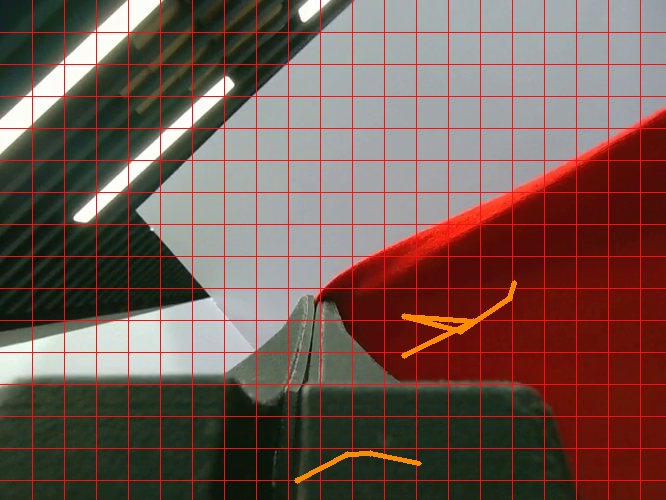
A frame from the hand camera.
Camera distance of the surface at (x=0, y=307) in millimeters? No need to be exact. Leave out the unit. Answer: 2435
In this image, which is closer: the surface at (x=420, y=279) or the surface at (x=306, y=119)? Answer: surface at (x=420, y=279)
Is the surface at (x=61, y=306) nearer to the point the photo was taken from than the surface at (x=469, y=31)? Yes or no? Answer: no
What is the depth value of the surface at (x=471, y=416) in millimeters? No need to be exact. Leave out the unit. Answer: 31
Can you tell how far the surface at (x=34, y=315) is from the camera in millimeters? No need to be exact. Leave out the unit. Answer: 2738
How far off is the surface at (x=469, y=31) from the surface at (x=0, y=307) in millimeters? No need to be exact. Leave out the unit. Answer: 2912
